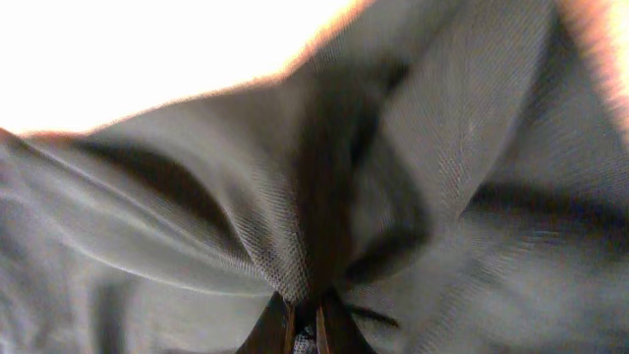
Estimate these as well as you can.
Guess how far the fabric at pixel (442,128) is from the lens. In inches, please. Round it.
4 inches.

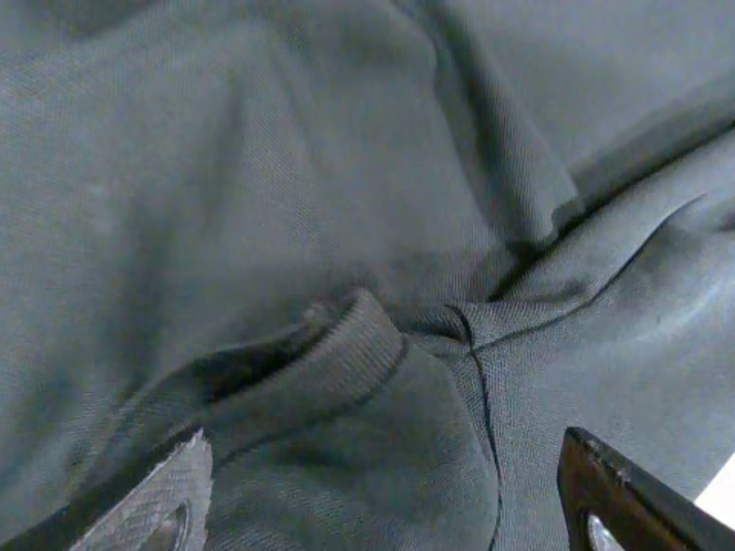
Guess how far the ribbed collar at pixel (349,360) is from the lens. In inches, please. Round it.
5 inches.

